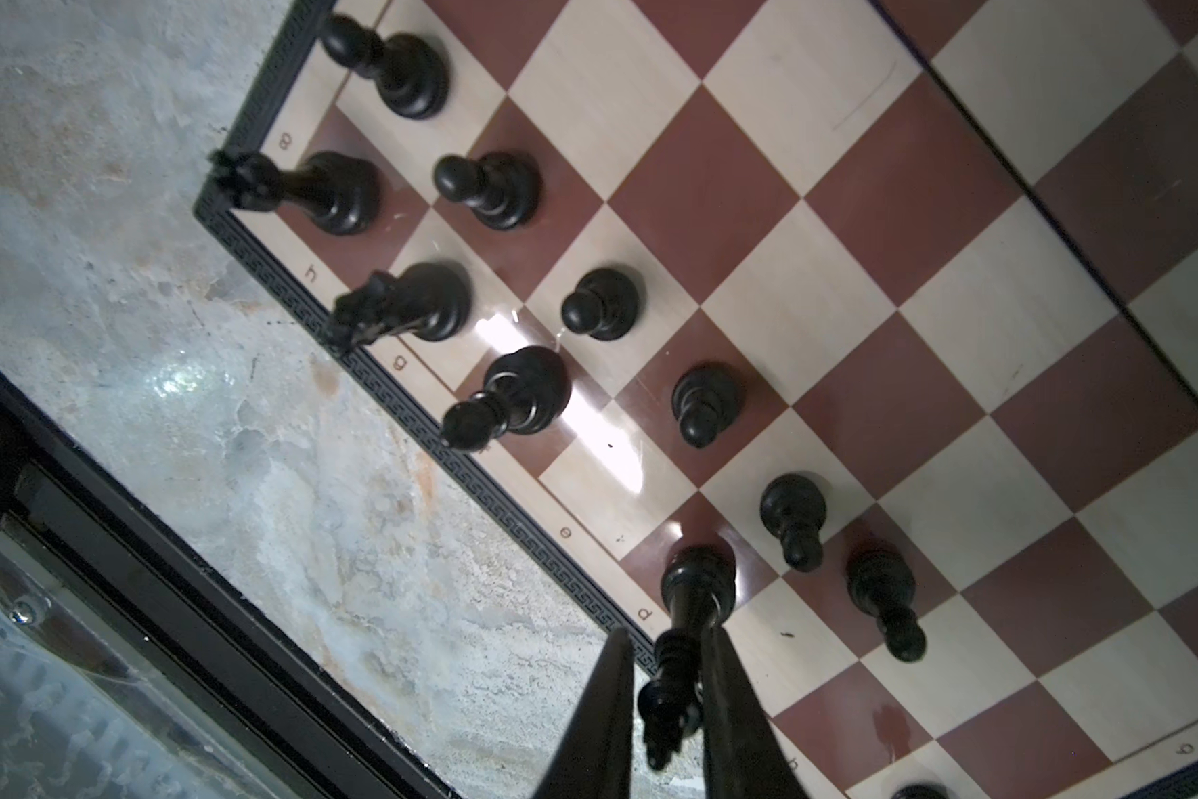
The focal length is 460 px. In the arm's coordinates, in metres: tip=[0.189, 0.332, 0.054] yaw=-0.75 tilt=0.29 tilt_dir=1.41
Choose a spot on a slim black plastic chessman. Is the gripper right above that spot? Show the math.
Slim black plastic chessman: at (332, 186)
Where the gripper would land: (658, 652)
Gap right in the image ≈ -0.078 m
Gap up in the image ≈ 0.090 m
Image right, in the arm's axes = (cos(yaw), sin(yaw)) = (cos(-0.75), sin(-0.75)) = (0.732, -0.682)
Image up, in the arm's axes = (-sin(yaw), cos(yaw)) = (0.682, 0.732)
Move = gap right * image right + gap up * image up = -0.078 * (0.732, -0.682) + 0.090 * (0.682, 0.732) = (0.004, 0.119) m
Target = tip + move = (0.189, 0.332) + (0.004, 0.119) = (0.193, 0.451) m
Length of the move = sqrt(0.004^2 + 0.119^2) = 0.119 m
Lined up (within 0.02 m)? 0.119 >= 0.02, so no
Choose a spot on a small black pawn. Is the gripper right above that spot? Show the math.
Small black pawn: at (405, 65)
Where the gripper would land: (658, 652)
Gap right in the image ≈ -0.057 m
Gap up in the image ≈ 0.111 m
Image right, in the arm's axes = (cos(yaw), sin(yaw)) = (cos(-0.75), sin(-0.75)) = (0.732, -0.682)
Image up, in the arm's axes = (-sin(yaw), cos(yaw)) = (0.682, 0.732)
Move = gap right * image right + gap up * image up = -0.057 * (0.732, -0.682) + 0.111 * (0.682, 0.732) = (0.034, 0.120) m
Target = tip + move = (0.189, 0.332) + (0.034, 0.120) = (0.223, 0.452) m
Length of the move = sqrt(0.034^2 + 0.120^2) = 0.125 m
Lined up (within 0.02 m)? 0.125 >= 0.02, so no
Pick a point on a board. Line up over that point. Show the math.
Board: at (865, 240)
Where the gripper would land: (658, 652)
Gap right in the image ≈ 0.040 m
Gap up in the image ≈ 0.079 m
Image right, in the arm's axes = (cos(yaw), sin(yaw)) = (cos(-0.75), sin(-0.75)) = (0.732, -0.682)
Image up, in the arm's axes = (-sin(yaw), cos(yaw)) = (0.682, 0.732)
Move = gap right * image right + gap up * image up = 0.040 * (0.732, -0.682) + 0.079 * (0.682, 0.732) = (0.083, 0.031) m
Target = tip + move = (0.189, 0.332) + (0.083, 0.031) = (0.272, 0.363) m
Length of the move = sqrt(0.083^2 + 0.031^2) = 0.089 m
Lined up before the move (within 0.02 m)? 0.089 >= 0.02, so no
